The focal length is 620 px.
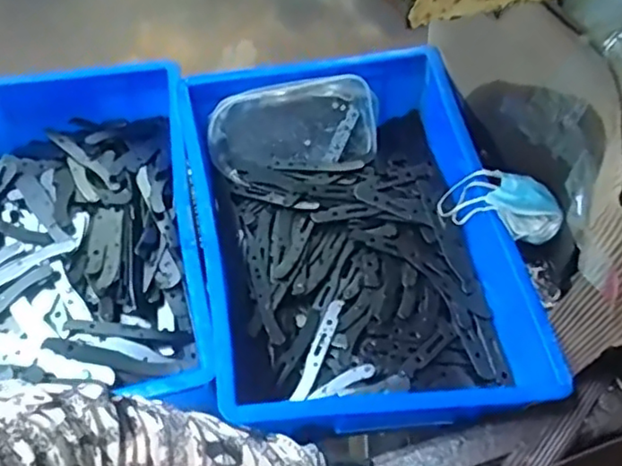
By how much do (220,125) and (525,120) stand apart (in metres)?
0.335

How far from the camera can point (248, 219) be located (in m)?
0.693

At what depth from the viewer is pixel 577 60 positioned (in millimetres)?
474

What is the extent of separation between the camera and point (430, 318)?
641 millimetres

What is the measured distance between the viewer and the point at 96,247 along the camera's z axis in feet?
2.072

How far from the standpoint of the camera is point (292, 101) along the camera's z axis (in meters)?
0.720

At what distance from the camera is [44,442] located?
236mm

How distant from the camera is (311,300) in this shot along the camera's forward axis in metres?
0.654

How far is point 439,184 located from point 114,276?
0.366 meters

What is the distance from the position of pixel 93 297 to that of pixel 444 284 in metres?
0.361

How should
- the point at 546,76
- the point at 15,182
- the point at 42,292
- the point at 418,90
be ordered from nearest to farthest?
the point at 546,76 < the point at 42,292 < the point at 15,182 < the point at 418,90

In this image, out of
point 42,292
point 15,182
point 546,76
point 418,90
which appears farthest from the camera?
point 418,90

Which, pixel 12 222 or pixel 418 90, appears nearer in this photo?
pixel 12 222

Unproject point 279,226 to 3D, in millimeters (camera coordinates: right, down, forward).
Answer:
(-36, -8, 690)

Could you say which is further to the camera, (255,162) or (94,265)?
(255,162)

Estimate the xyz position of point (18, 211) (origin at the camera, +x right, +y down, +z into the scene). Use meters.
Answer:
(-0.308, -0.023, 0.649)

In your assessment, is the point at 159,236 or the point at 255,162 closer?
the point at 159,236

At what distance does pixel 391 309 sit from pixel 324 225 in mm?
123

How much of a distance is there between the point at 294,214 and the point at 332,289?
9.7 centimetres

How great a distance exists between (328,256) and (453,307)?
14.4 cm

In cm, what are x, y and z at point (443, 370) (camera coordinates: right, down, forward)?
(13.4, 13.9, 62.5)

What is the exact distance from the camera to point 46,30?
1945 millimetres

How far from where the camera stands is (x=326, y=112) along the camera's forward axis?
0.718m
